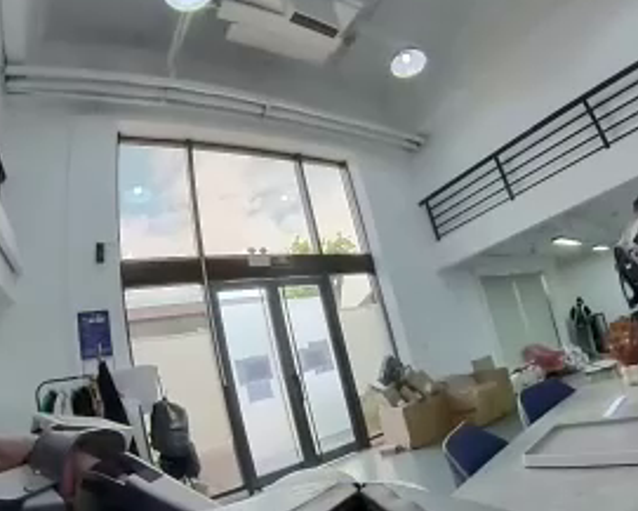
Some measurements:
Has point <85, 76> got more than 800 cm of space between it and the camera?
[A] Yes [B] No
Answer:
B
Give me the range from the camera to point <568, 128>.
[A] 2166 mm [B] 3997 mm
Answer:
B
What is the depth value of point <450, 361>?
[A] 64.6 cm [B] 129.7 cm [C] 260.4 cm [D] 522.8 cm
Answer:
D
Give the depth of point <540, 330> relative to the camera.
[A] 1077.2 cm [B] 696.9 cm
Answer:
B
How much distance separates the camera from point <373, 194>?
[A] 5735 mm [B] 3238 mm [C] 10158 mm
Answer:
A
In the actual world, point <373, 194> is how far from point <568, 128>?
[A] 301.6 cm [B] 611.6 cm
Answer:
A
